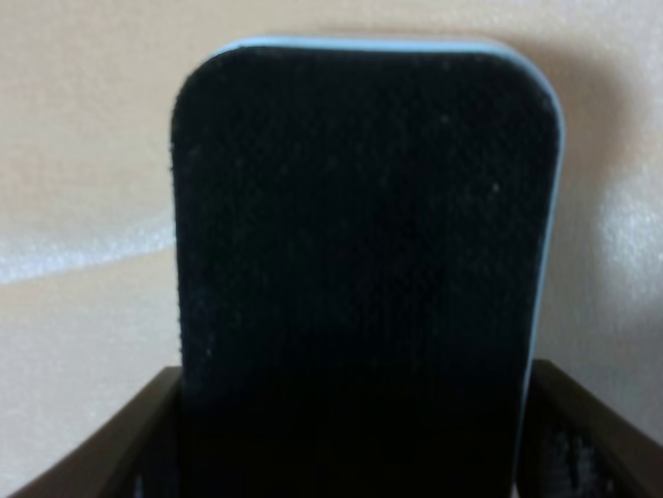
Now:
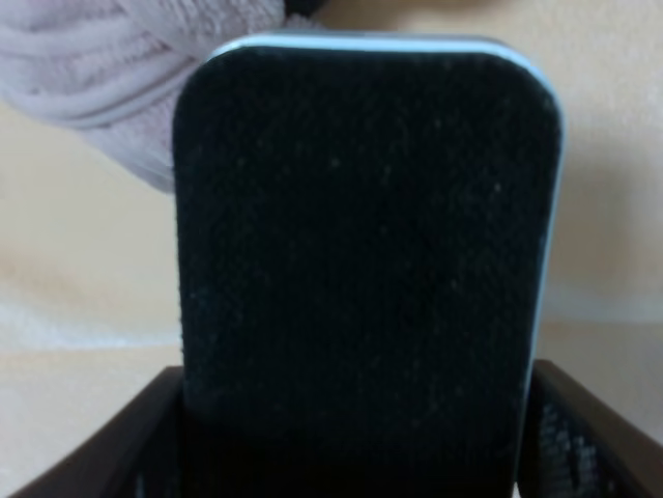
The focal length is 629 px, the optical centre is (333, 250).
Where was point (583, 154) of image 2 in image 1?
out of view
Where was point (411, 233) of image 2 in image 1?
moved
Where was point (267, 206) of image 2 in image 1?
moved
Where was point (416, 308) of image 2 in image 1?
moved
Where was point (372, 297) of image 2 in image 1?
moved
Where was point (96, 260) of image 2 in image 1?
[5, 150]
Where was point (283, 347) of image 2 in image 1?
moved
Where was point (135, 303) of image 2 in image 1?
[88, 214]
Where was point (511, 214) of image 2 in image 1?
moved
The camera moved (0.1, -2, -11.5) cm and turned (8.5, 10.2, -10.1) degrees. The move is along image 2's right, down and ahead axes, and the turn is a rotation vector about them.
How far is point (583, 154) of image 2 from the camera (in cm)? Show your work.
In image 1: out of view, so can't triangulate
Depth by eye ≈ 23.5 cm
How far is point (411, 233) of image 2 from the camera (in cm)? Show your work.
In image 1: it moved, so can't triangulate
Depth by eye ≈ 9.8 cm
